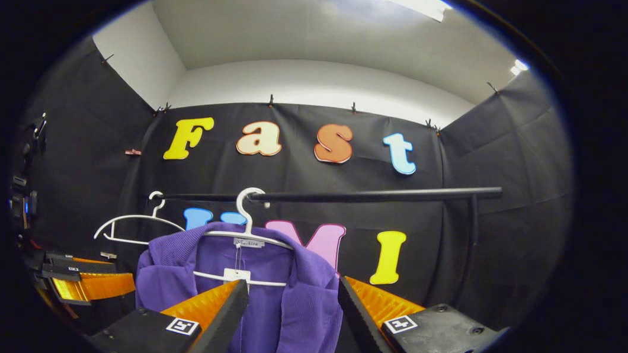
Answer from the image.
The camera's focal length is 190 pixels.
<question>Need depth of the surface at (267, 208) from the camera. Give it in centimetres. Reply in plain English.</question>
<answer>The surface at (267, 208) is at a depth of 76.7 cm.</answer>
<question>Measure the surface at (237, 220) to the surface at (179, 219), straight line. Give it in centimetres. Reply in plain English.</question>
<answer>A straight line from the surface at (237, 220) to the surface at (179, 219) would be 30.6 cm long.</answer>
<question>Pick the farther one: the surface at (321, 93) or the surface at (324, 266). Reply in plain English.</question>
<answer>Between the surface at (321, 93) and the surface at (324, 266), the greater distance from the camera belongs to the surface at (321, 93).</answer>
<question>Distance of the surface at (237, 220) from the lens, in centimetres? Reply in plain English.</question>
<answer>The photo places the surface at (237, 220) at a depth of 72.6 cm.</answer>
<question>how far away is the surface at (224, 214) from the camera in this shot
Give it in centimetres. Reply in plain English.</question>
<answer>The z-distance from the camera to the surface at (224, 214) is 73.2 cm.</answer>
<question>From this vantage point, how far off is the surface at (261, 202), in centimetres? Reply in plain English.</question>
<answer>The camera sees the surface at (261, 202) at a depth of 30.4 cm.</answer>
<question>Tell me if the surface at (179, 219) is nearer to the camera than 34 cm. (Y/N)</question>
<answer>N</answer>
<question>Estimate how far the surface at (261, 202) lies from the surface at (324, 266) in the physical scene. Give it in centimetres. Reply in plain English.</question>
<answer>As the crow flies, the surface at (324, 266) to the surface at (261, 202) is 17.3 cm.</answer>
